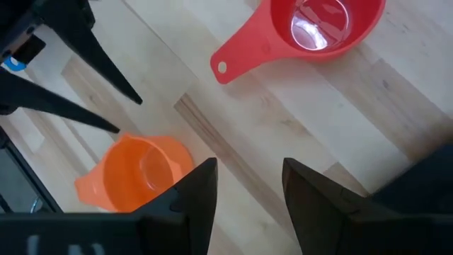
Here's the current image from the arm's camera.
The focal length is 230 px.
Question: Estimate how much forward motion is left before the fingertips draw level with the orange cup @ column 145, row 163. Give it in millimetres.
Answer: approx. 143 millimetres

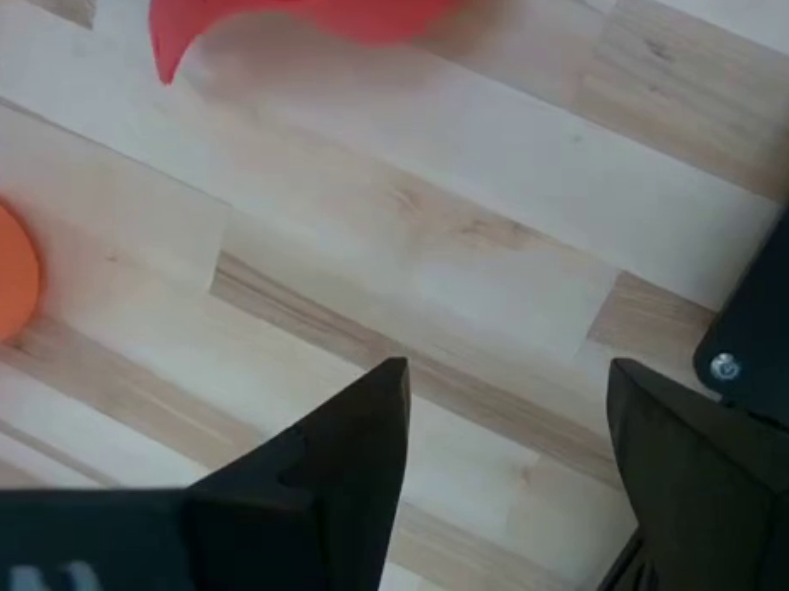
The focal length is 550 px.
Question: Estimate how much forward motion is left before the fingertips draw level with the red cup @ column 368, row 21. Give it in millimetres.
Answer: approx. 114 millimetres

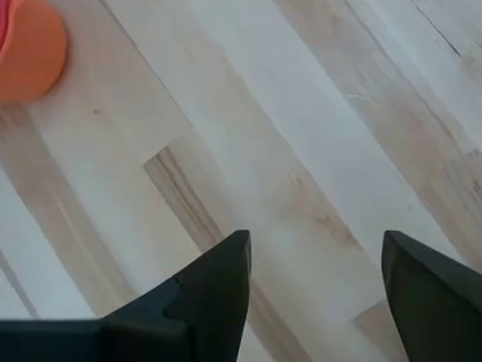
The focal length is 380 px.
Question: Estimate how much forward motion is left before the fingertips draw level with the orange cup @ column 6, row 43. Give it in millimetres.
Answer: approx. 129 millimetres

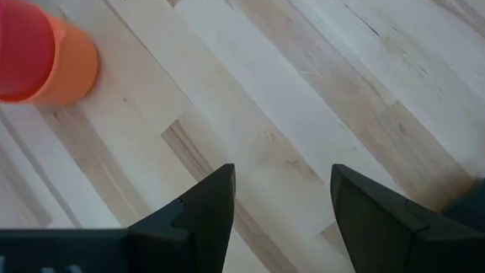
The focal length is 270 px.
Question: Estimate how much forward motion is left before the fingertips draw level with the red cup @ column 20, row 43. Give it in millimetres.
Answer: approx. 105 millimetres

